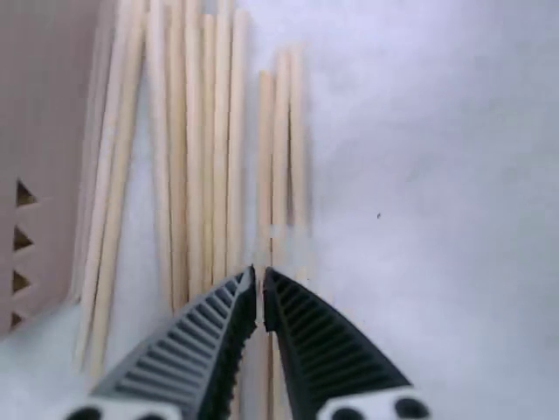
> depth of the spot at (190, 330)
approx. 0.100 meters
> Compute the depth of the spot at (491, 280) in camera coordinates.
approx. 0.145 meters
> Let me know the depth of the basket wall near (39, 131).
approx. 0.130 meters
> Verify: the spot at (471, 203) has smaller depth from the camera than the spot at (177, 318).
nope
